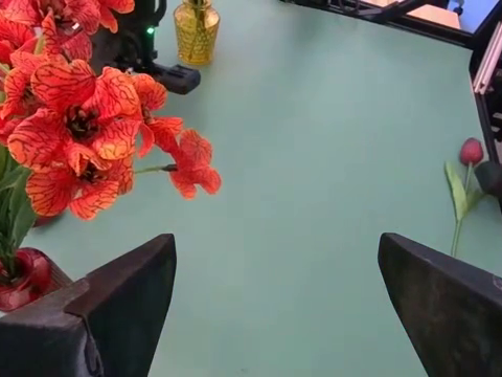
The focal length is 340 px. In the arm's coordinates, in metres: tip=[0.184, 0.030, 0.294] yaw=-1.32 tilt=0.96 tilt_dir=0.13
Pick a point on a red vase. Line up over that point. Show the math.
Red vase: pixel (42, 279)
Going straight down, the gripper lands at: (210, 370)
Error right in the image ≈ -0.142 m
Error up in the image ≈ 0.048 m
Image right, in the arm's axes = (cos(yaw), sin(yaw)) = (cos(-1.32), sin(-1.32)) = (0.248, -0.969)
Image up, in the arm's axes = (-sin(yaw), cos(yaw)) = (0.969, 0.248)
Move = error right × image right + error up × image up = -0.142 × (0.248, -0.969) + 0.048 × (0.969, 0.248) = (0.011, 0.150) m
Target = tip + move = (0.184, 0.030) + (0.011, 0.150) = (0.195, 0.180) m
Length of the move = √(0.011² + 0.150²) = 0.150 m
Lined up already (within 0.02 m)? 0.150 ≥ 0.02, so no
